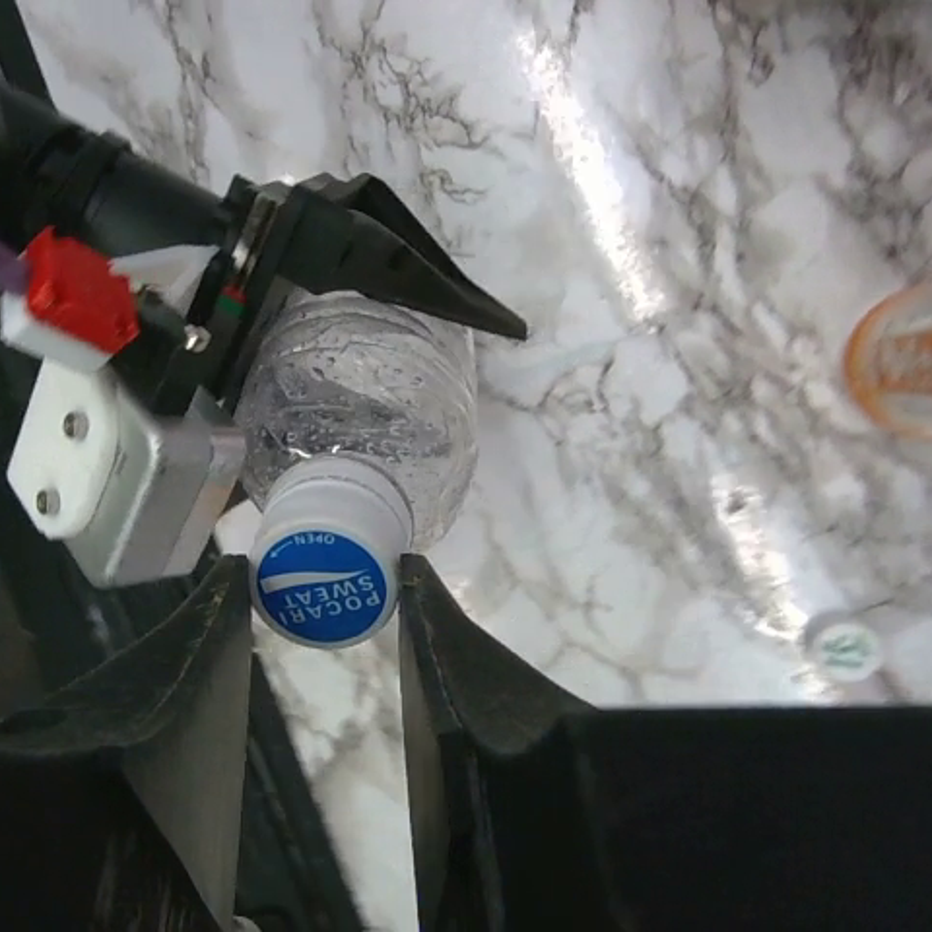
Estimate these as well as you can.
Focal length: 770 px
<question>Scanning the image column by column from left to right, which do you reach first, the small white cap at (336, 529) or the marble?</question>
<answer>the small white cap</answer>
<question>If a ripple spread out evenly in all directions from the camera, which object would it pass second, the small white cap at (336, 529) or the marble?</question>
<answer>the marble</answer>
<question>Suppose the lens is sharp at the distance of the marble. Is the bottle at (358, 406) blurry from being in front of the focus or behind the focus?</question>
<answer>in front of the focus</answer>
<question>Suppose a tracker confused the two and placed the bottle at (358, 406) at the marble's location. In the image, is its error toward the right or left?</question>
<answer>right</answer>
